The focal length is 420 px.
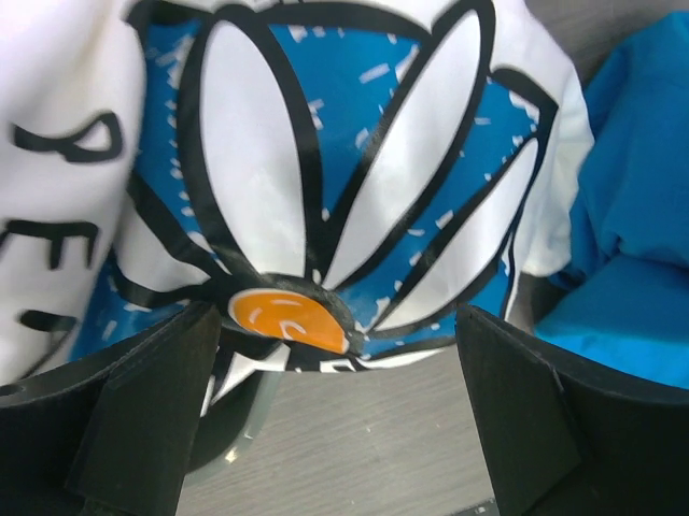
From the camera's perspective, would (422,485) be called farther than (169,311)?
Yes

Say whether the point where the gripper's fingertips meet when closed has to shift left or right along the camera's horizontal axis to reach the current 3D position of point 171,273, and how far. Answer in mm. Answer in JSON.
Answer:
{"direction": "left", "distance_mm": 52}

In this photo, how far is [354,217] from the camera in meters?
0.139

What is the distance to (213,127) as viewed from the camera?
0.407 feet

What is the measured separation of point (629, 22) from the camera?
21.8cm

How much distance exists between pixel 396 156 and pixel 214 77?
0.059m

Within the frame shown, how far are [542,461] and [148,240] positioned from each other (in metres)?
0.120

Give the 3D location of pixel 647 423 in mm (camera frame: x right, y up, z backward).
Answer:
(41, -22, -56)

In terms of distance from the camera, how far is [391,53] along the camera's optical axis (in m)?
0.126

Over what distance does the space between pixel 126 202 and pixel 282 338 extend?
0.070 metres

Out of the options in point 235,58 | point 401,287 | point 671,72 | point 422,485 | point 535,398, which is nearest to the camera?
point 535,398

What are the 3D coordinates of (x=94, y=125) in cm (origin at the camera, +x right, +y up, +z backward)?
(-6.2, 3.3, -10.3)

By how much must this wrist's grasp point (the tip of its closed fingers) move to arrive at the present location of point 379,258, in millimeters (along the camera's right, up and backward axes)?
(15, 19, 3)

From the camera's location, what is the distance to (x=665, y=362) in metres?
0.325

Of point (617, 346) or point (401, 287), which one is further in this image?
point (617, 346)

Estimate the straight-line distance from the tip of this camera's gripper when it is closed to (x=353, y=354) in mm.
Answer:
23

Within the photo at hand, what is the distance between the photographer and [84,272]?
11.0 centimetres

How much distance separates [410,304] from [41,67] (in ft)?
0.411

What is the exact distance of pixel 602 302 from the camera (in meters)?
0.202

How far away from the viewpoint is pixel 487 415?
0.116 meters

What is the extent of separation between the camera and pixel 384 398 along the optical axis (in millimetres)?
291

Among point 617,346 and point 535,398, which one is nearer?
point 535,398

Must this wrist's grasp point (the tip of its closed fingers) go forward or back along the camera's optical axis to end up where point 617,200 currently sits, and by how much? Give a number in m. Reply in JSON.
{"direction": "forward", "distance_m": 0.036}

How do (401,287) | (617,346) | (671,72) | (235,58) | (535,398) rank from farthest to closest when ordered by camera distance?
1. (617,346)
2. (671,72)
3. (401,287)
4. (235,58)
5. (535,398)

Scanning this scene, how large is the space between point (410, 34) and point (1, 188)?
0.114 meters

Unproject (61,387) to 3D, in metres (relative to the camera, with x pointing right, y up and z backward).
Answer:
(-0.050, -0.022, -0.073)

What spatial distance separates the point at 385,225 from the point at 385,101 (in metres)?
0.039
